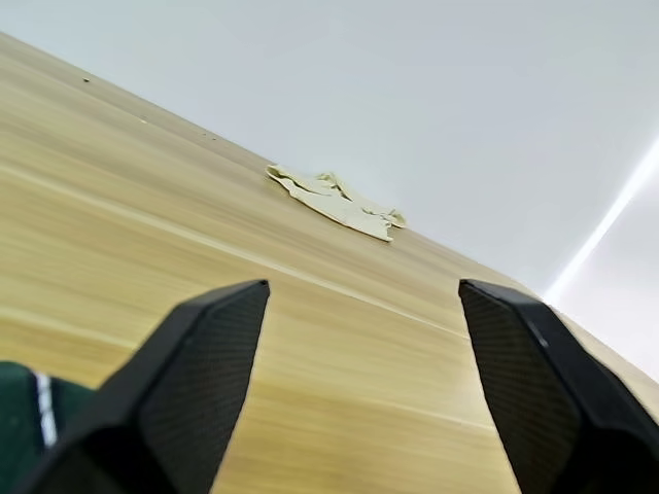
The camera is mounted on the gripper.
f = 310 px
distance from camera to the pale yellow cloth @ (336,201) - 55 cm.
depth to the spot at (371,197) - 63 cm.
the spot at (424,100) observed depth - 56 cm.
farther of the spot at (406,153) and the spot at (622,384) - The spot at (406,153).
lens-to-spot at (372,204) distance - 62 cm.
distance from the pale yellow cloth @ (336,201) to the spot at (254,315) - 48 cm.
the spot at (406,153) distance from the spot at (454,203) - 16 cm.
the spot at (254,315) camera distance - 9 cm.
